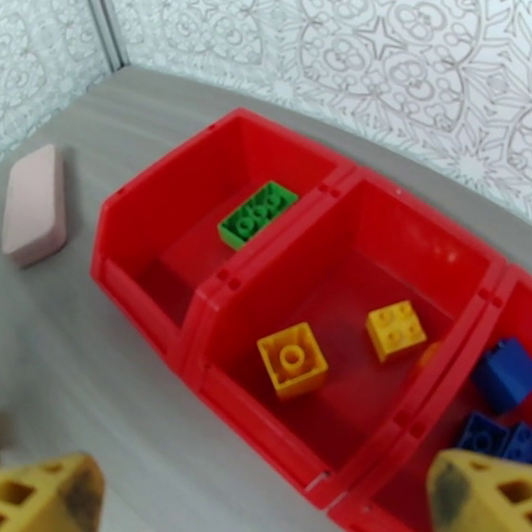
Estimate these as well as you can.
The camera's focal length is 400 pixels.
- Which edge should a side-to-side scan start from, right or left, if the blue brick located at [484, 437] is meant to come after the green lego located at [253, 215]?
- Left
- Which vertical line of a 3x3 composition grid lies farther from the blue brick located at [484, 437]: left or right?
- Left
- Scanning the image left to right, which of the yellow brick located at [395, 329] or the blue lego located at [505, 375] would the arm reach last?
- The blue lego
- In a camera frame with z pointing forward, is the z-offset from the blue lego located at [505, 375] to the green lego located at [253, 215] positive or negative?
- Positive
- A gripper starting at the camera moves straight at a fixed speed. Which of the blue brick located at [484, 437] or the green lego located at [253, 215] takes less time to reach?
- The blue brick
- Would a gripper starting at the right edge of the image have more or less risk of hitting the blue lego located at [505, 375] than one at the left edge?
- More
